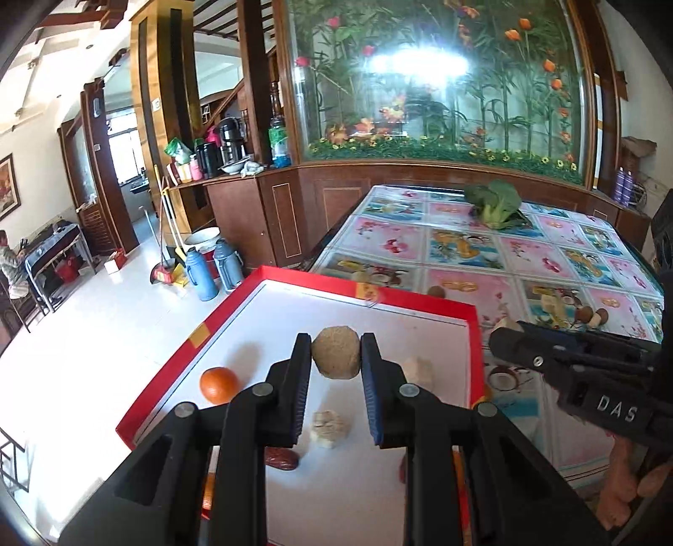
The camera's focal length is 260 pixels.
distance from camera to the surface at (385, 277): 35.0 cm
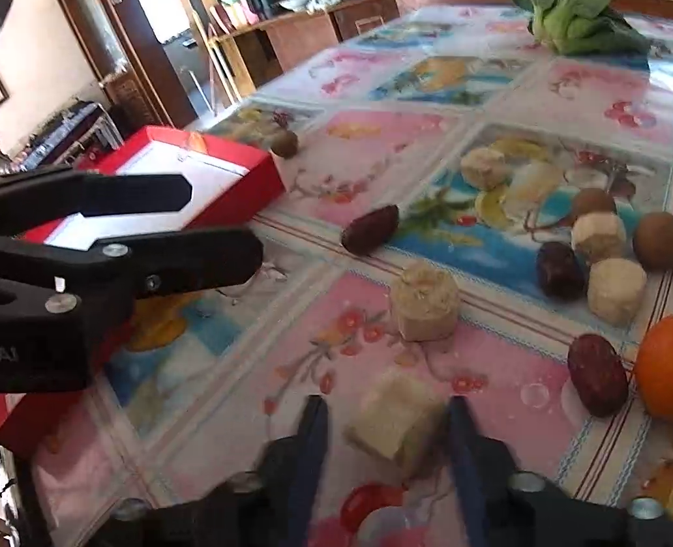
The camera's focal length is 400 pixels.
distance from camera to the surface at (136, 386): 18.7 cm
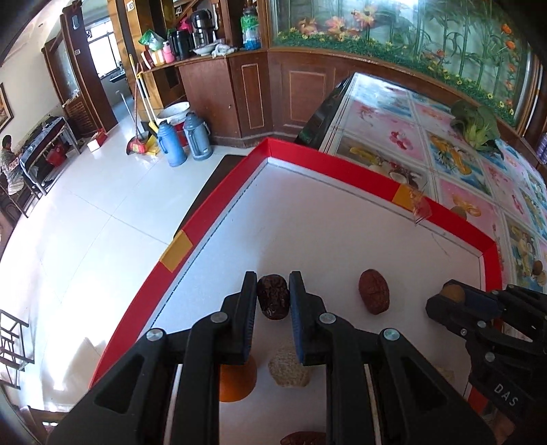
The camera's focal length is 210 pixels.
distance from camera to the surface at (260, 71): 105.0 cm
